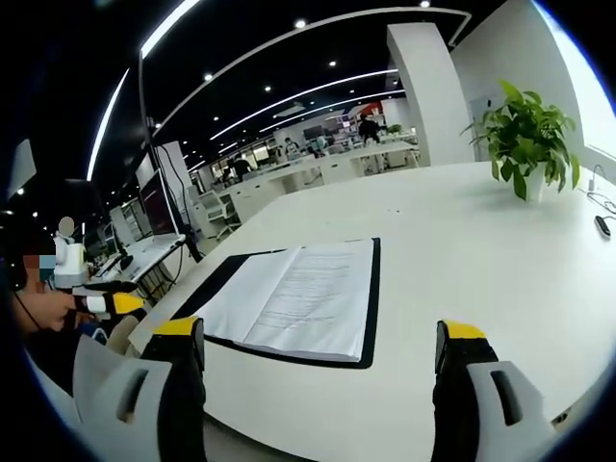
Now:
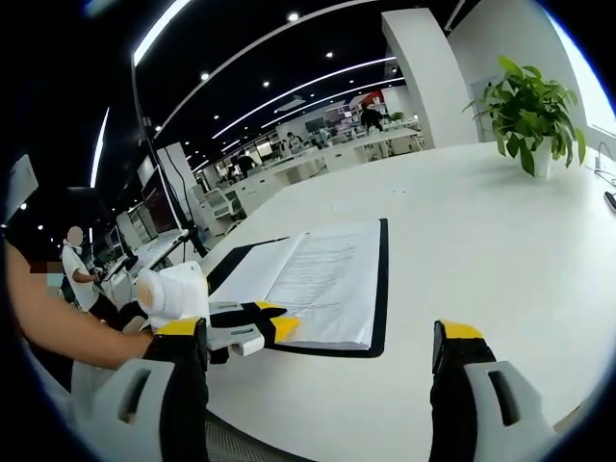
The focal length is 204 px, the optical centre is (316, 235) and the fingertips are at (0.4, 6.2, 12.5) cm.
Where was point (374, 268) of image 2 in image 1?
[366, 285]
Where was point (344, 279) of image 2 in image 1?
[338, 295]
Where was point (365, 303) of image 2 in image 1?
[356, 319]
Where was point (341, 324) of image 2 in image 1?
[334, 337]
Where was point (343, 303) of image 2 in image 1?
[336, 318]
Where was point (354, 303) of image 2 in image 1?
[347, 318]
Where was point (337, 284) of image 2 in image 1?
[331, 299]
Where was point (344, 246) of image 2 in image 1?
[338, 265]
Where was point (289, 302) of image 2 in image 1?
[285, 313]
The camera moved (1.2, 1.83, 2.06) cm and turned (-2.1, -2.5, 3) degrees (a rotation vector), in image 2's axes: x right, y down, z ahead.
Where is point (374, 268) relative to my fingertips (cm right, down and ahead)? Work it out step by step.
Match in image 1: (366, 285)
Lens distortion: small
Without the rotation = (366, 285) rotated by (2.1, 2.5, -3) degrees = (377, 275)
Disparity in y = 275 − 268 = 7 px, too small to triangulate
Depth ≈ 30.2 cm
Right of the camera ≈ 9.0 cm
Down from the camera ≈ 5.0 cm
From the fingertips = (right, down, depth) − fingertips = (9.0, 5.0, 30.2) − (0.4, 6.2, 12.5) = (8.6, -1.2, 17.7) cm
Between the fingers? no
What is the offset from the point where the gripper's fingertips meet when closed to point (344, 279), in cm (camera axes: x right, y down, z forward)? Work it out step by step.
Match in image 1: (338, 295)
Lens distortion: small
Without the rotation = (338, 295) rotated by (2.1, 2.5, -3) degrees = (350, 286)
Disparity in y = 286 − 279 = 7 px, too small to triangulate
Depth ≈ 30.2 cm
Right of the camera ≈ 4.2 cm
Down from the camera ≈ 6.7 cm
From the fingertips = (right, down, depth) − fingertips = (4.2, 6.7, 30.2) − (0.4, 6.2, 12.5) = (3.8, 0.5, 17.7) cm
Between the fingers? no
